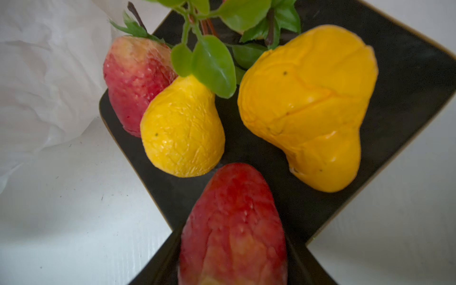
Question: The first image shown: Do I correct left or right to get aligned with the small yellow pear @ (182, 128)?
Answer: left

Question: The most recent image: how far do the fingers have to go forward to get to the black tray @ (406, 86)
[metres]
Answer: 0.038

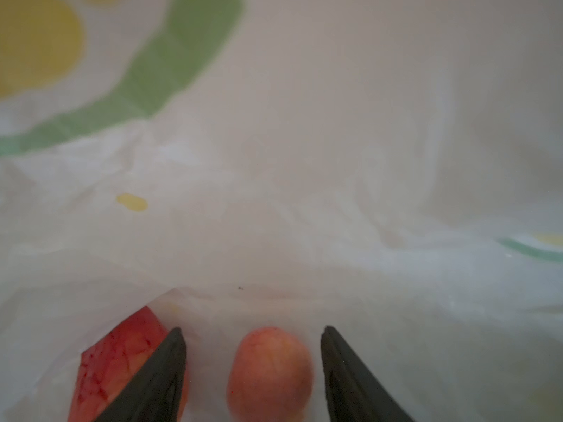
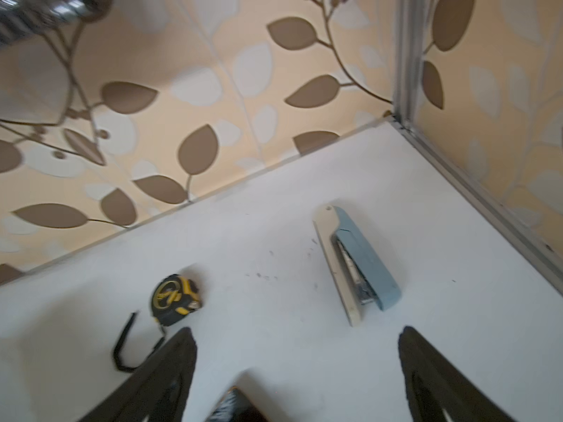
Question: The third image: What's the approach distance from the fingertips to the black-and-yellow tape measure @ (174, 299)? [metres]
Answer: 0.186

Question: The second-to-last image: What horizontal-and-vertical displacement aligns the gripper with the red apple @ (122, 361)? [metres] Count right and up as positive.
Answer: -0.054, -0.012

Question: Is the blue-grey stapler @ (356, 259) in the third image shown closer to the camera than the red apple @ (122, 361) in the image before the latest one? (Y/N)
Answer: N.

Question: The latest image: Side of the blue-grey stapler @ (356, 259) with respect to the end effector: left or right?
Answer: right

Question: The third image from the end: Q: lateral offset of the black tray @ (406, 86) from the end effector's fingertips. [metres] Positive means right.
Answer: +0.107

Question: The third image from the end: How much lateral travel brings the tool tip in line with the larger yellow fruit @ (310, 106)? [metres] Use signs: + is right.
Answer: +0.031

